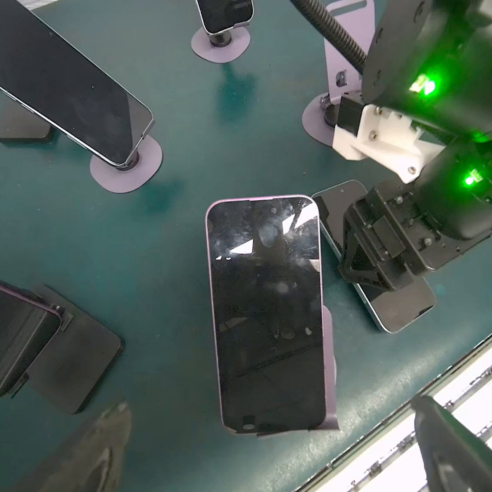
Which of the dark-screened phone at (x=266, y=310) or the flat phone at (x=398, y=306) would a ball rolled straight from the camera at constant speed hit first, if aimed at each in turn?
The dark-screened phone
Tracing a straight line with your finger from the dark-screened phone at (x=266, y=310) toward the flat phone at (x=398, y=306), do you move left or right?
Right
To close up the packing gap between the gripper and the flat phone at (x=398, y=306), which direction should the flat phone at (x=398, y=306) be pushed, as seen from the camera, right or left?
Left
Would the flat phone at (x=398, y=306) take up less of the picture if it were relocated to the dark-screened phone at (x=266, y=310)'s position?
No
